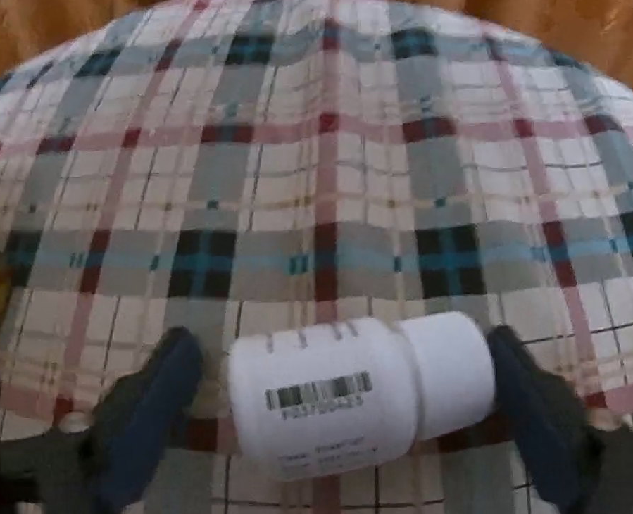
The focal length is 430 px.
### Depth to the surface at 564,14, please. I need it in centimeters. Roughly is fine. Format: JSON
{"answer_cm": 39}

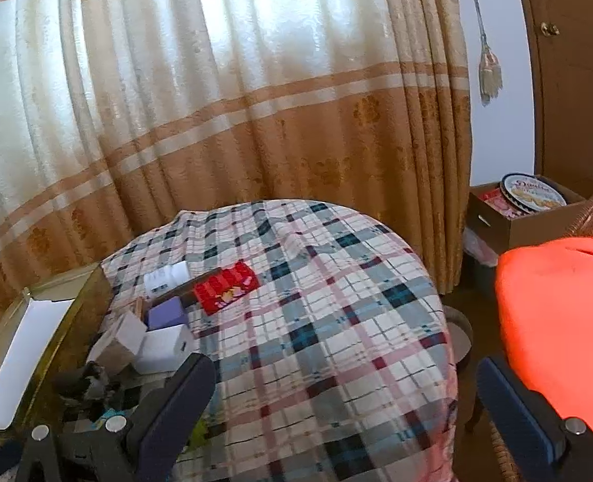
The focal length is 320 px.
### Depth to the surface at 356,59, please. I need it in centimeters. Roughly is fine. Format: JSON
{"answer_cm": 71}

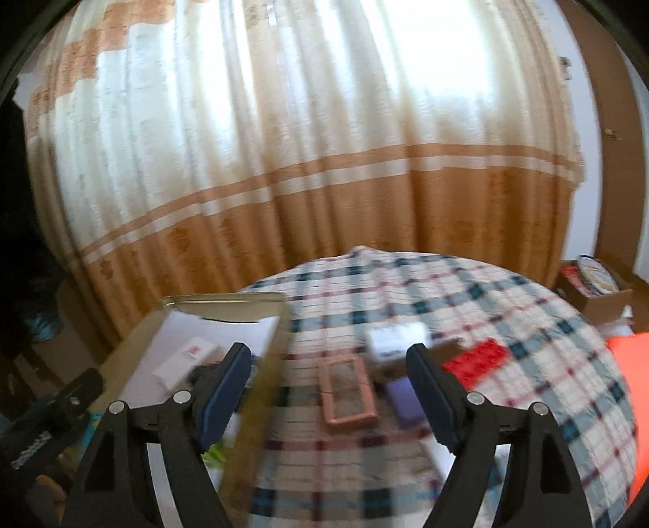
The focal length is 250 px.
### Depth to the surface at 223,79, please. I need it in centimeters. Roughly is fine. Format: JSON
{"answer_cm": 41}

